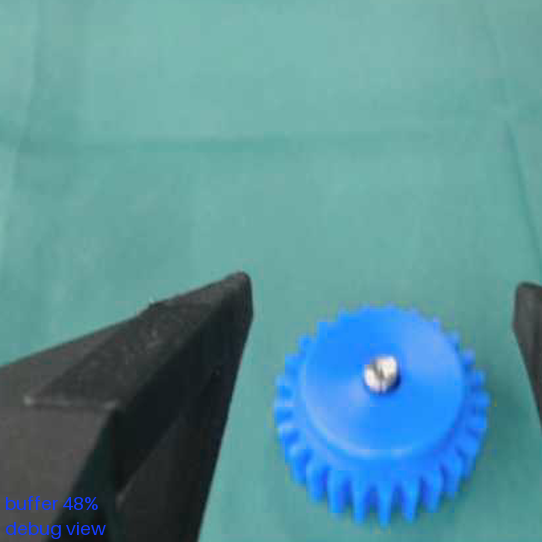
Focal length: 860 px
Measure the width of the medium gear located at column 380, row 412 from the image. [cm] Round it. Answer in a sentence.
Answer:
The estimated width of the medium gear located at column 380, row 412 is 8 centimetres.
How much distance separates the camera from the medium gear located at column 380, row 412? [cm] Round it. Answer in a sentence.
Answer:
Along the camera's viewing axis, the medium gear located at column 380, row 412 is 30 centimetres out.
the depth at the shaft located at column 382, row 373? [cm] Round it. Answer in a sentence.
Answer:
The shaft located at column 382, row 373 appears at a camera distance of 31 centimetres.
